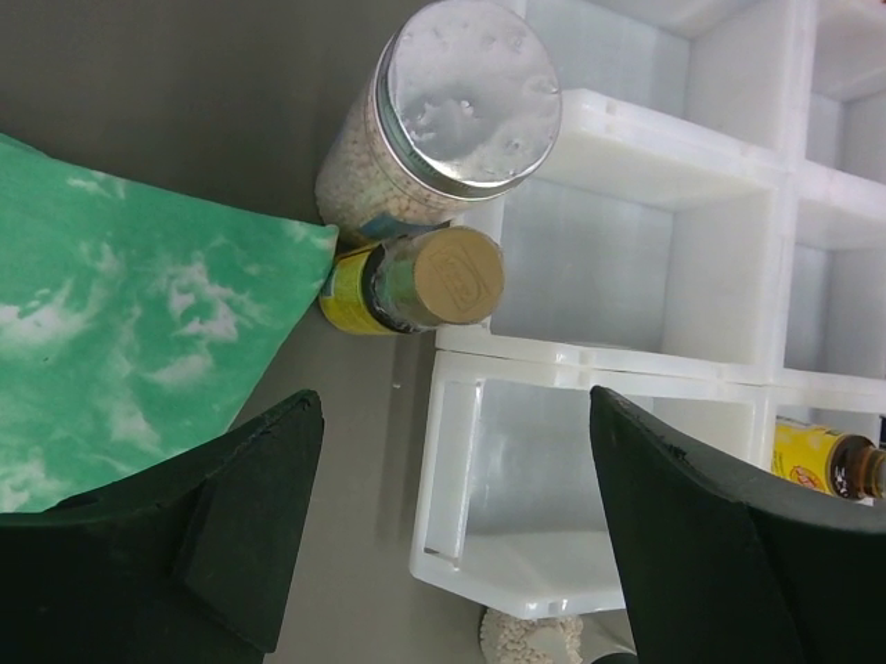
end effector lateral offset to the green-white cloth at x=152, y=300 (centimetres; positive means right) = -12.5
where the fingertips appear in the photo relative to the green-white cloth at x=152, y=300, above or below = below
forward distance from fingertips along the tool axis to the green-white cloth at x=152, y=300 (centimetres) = 7.1
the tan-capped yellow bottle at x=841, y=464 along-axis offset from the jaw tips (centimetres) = 4.9
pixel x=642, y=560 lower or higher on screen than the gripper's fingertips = lower
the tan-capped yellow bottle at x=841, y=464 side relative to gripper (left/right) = right
